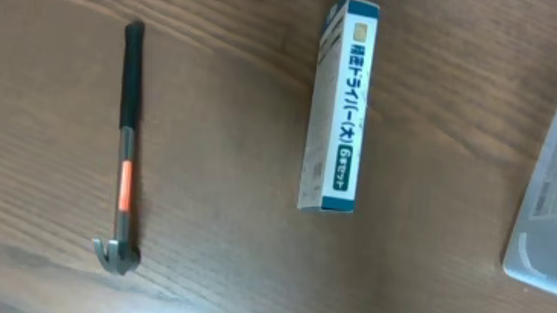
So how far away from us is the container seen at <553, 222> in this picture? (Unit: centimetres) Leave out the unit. 34
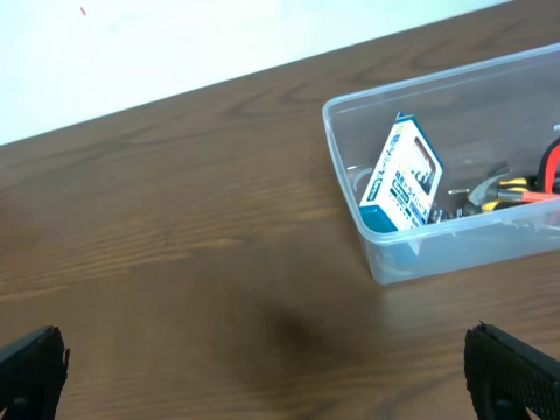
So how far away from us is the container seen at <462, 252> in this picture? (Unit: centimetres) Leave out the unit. 32
